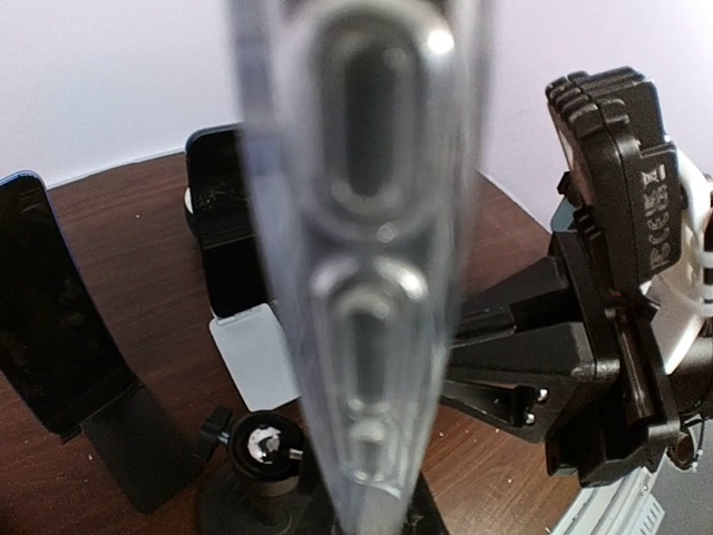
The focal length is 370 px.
[request] What distance is the point at 565,411 from the camera at (centimeters)? No need to be exact.
[reply] 11 centimetres
[request] Camera-to-point at 582,362 range (centimeters)? No need to be exact.
[reply] 10 centimetres
[request] Please report the distance between the lens and the point at 290,416. (in centimeters) No need to be exact.
[reply] 30 centimetres
[request] farther from camera: the point at 213,348 than the point at 595,135?
[reply] yep
[request] Tell me the distance from the camera to the point at 48,388. (in centimeters) No need to be exact.
[reply] 15 centimetres
